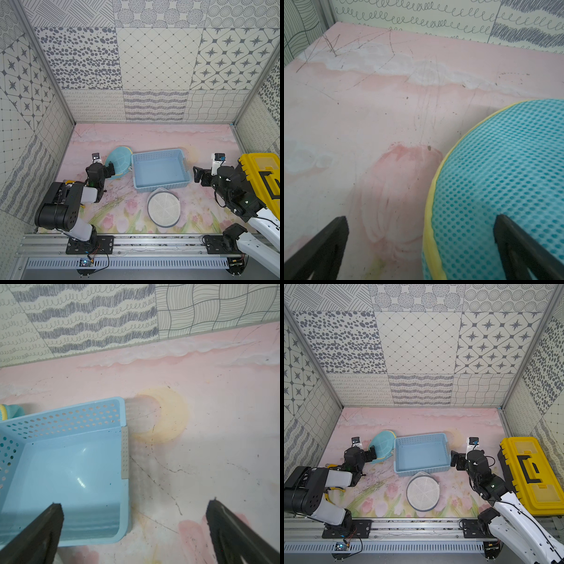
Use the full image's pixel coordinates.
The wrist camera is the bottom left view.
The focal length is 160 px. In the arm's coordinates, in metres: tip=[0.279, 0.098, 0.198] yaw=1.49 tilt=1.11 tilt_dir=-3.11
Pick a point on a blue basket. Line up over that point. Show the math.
Blue basket: at (56, 468)
Where the gripper would land: (158, 531)
Offset right in the image ≈ -0.211 m
Offset up in the image ≈ 0.107 m
Image right, in the arm's axes = (cos(yaw), sin(yaw)) = (cos(1.49), sin(1.49)) = (0.081, 0.997)
Image up, in the arm's axes = (-sin(yaw), cos(yaw)) = (-0.997, 0.081)
Move = offset right × image right + offset up × image up = -0.211 × (0.081, 0.997) + 0.107 × (-0.997, 0.081) = (-0.124, -0.202) m
Target = tip + move = (0.279, 0.098) + (-0.124, -0.202) = (0.155, -0.104) m
Length of the move = √((-0.124)² + (-0.202)²) = 0.237 m
Lined up to begin with (within 0.02 m)? 0.237 ≥ 0.02, so no
